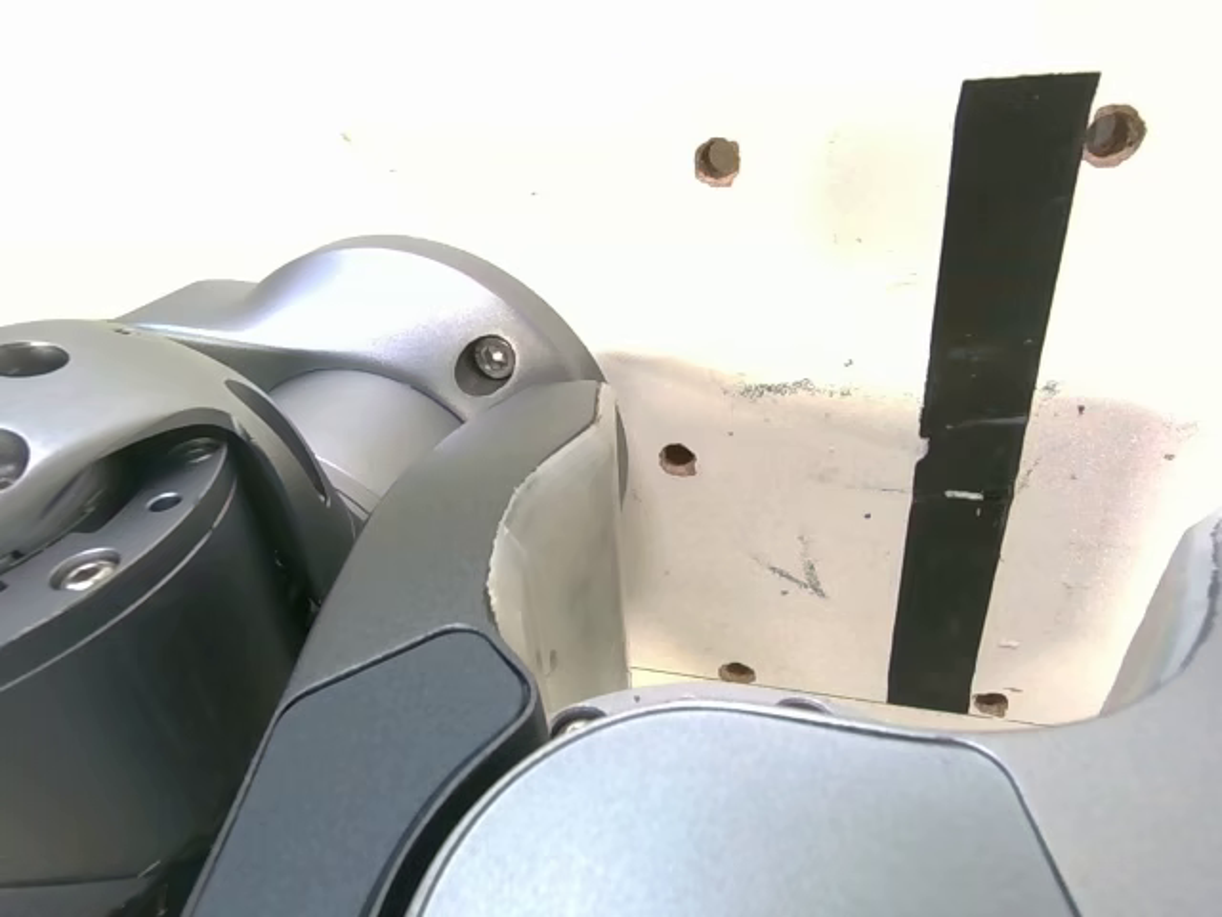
<question>What distance separates the narrow black strip from the camera, in mm? Tell me briefly.</question>
<answer>The narrow black strip has a depth from the camera of 146 mm.</answer>
<question>Estimate the narrow black strip's real width, not how big it looks in the image. [mm] Tell me briefly.</question>
<answer>To fit around the narrow black strip, the fingers should spread 20 mm.</answer>
